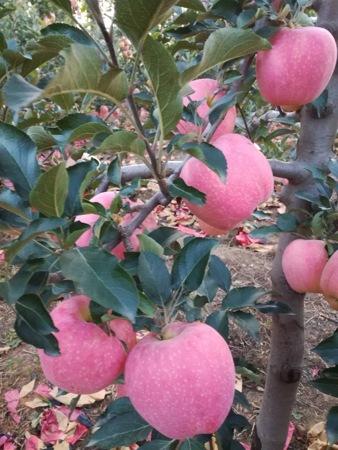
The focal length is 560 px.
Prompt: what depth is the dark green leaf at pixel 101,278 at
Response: 36.0 centimetres.

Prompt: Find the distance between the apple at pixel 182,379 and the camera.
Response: 40.3 centimetres.

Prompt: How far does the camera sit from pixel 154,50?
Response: 37.2 centimetres.

